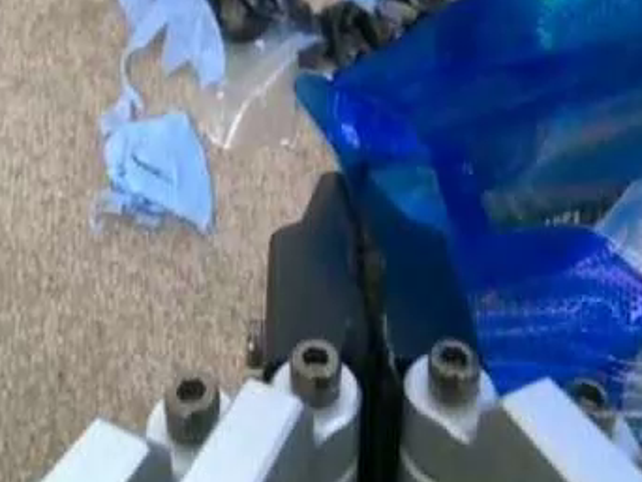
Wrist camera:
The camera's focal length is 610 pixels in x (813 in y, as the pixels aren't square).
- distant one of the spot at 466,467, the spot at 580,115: The spot at 580,115.
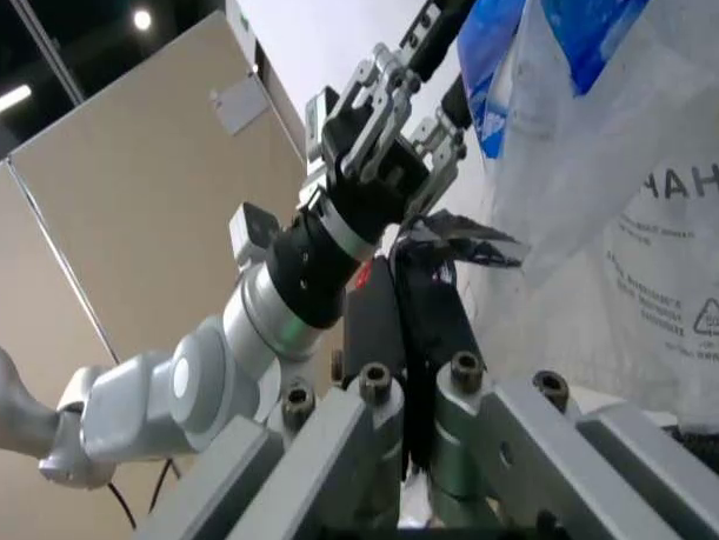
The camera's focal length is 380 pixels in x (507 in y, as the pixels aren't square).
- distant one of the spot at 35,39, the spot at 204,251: The spot at 35,39.
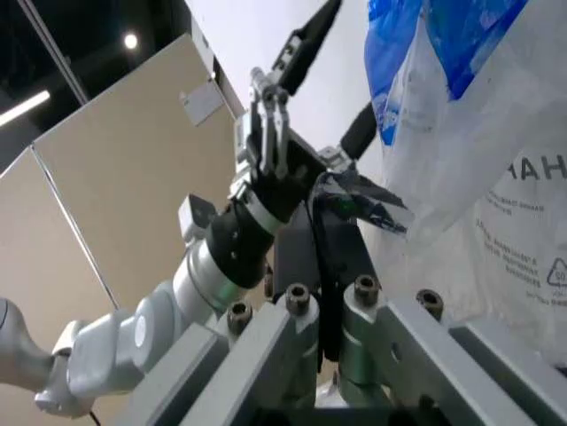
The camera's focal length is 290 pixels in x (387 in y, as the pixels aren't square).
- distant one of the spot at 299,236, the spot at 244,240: The spot at 244,240.
